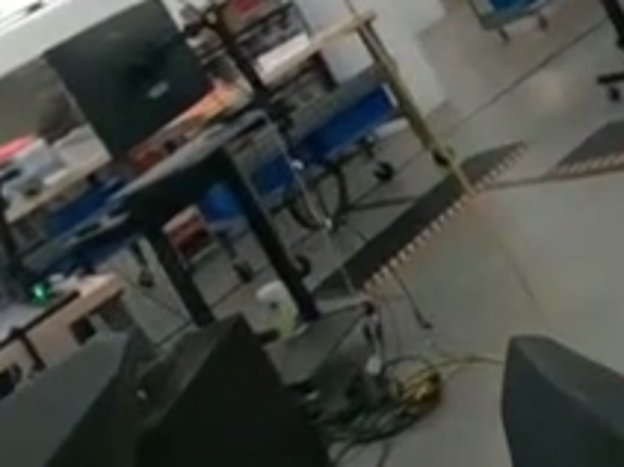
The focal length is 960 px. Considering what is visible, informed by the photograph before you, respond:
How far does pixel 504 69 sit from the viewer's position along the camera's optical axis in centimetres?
584.4

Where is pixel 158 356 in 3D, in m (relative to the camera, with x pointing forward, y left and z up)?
(2.840, 0.463, -0.364)

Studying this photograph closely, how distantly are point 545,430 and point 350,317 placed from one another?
138.68 inches

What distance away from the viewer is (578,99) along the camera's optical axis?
5.053 meters

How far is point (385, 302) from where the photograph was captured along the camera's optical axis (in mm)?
3883

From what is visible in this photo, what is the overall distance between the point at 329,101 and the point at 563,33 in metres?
2.131

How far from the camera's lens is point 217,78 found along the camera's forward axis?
12.223ft

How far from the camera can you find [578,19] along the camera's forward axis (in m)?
6.175

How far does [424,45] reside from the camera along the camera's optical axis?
5.611 meters

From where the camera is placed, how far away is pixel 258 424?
8.713 ft

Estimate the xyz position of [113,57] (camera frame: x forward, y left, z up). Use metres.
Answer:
(3.134, 0.664, 0.586)

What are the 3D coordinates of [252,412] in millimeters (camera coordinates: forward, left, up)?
(2652, 169, -491)

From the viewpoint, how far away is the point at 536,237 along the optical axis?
3.710 m

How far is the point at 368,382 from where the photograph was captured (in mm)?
3233

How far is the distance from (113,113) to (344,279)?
144.8cm

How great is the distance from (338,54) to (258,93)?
5.127 feet
